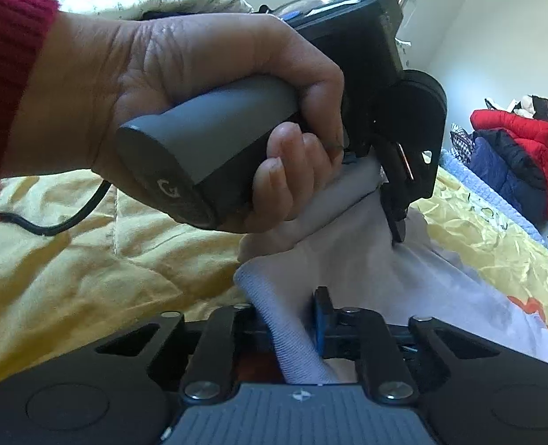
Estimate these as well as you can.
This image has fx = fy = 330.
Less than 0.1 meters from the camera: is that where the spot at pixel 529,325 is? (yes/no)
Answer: No.
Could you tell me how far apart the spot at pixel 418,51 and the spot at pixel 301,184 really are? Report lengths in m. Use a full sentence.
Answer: The spot at pixel 301,184 lies at a distance from the spot at pixel 418,51 of about 2.807 meters.
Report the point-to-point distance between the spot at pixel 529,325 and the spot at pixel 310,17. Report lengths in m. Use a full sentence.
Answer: A straight line from the spot at pixel 529,325 to the spot at pixel 310,17 would be 0.330 meters long.
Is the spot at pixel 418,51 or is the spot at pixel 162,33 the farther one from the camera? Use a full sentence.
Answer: Between the spot at pixel 418,51 and the spot at pixel 162,33, the one lying at greater depth is the spot at pixel 418,51.
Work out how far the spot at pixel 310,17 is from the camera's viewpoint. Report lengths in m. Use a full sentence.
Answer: Measured from the camera, the spot at pixel 310,17 is 0.141 meters away.
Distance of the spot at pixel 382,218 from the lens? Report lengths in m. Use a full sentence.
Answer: The spot at pixel 382,218 appears at a camera distance of 0.233 meters.
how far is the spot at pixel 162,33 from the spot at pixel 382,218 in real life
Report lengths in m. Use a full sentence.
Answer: The distance from the spot at pixel 382,218 to the spot at pixel 162,33 is 0.192 meters.
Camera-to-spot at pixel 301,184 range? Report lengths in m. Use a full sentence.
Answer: Measured from the camera, the spot at pixel 301,184 is 0.126 meters away.
